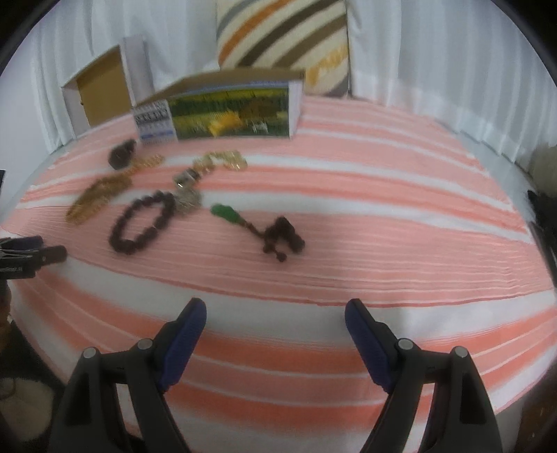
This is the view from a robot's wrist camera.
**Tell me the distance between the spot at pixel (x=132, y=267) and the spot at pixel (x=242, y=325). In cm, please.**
approx. 10.5 centimeters

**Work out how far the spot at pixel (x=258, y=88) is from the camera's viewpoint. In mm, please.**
approx. 224 millimeters

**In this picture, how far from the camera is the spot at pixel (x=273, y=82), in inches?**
approx. 8.5 inches

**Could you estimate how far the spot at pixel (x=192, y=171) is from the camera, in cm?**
approx. 21.6 centimeters

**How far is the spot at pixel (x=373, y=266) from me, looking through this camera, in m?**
approx. 0.142 meters

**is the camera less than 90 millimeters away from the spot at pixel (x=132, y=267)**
no

